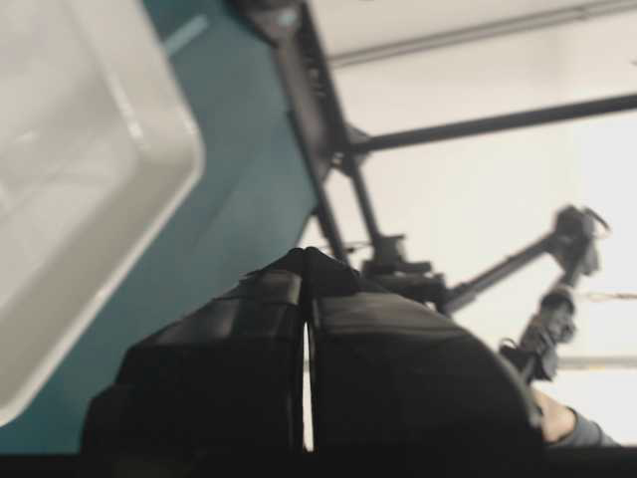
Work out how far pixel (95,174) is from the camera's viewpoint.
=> 426 mm
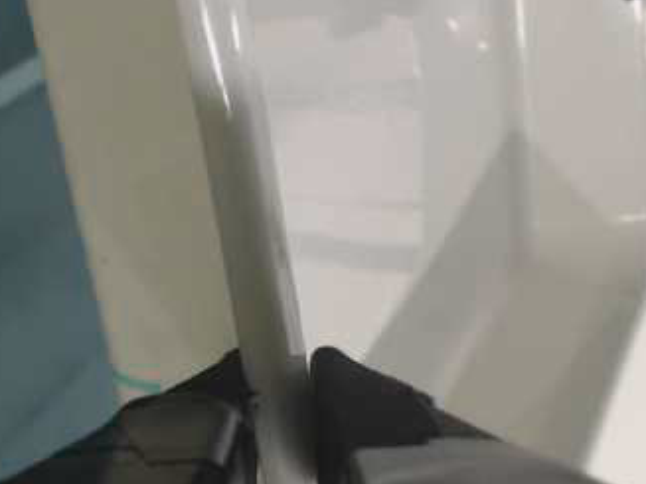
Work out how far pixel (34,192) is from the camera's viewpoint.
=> 589 mm
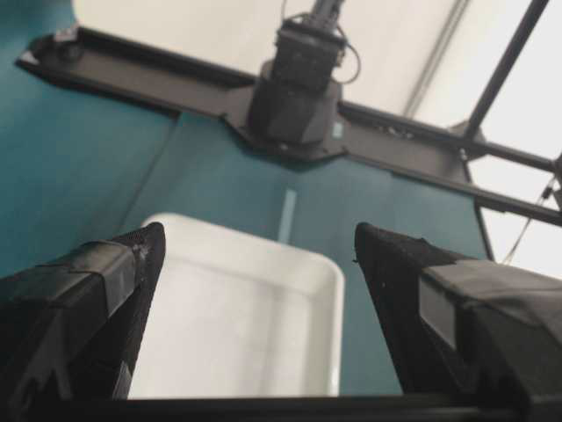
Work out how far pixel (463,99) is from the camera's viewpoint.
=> 1427 mm
